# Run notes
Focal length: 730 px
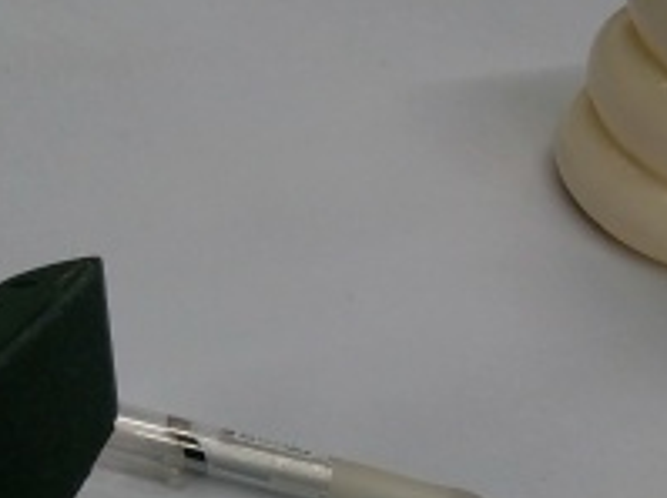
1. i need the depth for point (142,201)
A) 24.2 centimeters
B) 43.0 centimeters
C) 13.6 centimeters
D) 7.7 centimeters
A
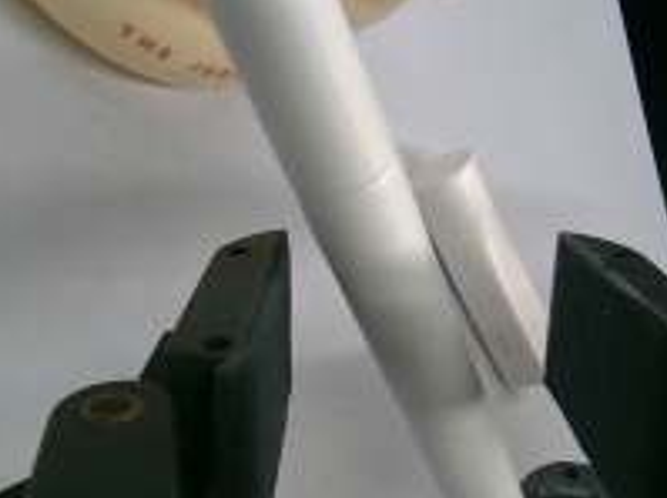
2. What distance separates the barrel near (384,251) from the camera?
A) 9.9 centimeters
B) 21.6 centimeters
A
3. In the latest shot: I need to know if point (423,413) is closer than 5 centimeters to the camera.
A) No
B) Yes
A
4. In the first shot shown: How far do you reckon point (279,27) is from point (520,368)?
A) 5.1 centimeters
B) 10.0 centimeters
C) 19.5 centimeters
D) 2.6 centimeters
C
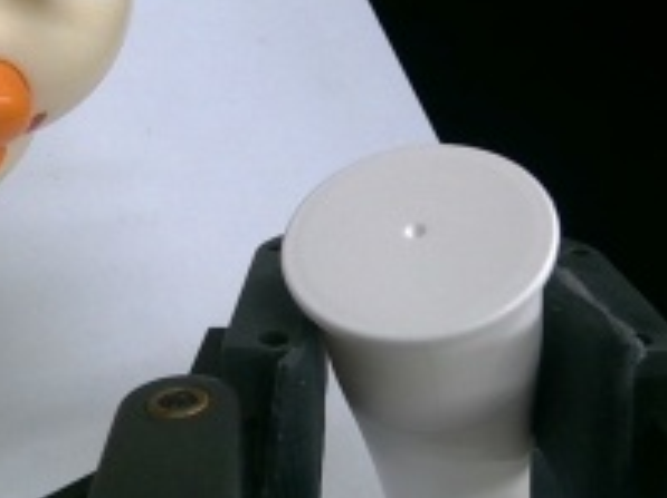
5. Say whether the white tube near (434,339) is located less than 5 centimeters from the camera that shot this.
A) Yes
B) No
B
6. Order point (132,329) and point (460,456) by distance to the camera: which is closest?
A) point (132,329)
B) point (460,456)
B
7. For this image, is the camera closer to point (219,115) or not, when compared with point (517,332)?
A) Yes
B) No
B
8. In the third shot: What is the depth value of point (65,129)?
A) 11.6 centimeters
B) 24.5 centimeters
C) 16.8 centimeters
B
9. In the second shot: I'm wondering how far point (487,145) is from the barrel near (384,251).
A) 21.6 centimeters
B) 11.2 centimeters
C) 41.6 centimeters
A
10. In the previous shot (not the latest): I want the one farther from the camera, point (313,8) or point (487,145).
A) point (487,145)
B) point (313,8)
A
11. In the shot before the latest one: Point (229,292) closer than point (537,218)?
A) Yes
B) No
A
